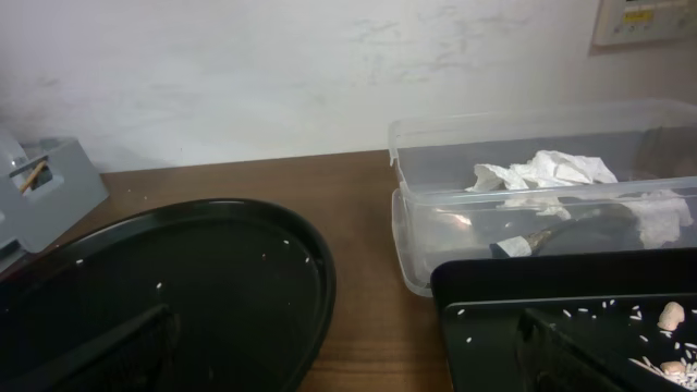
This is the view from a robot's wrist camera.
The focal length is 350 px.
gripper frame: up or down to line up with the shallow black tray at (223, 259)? down
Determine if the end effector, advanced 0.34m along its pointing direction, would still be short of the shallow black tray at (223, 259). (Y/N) N
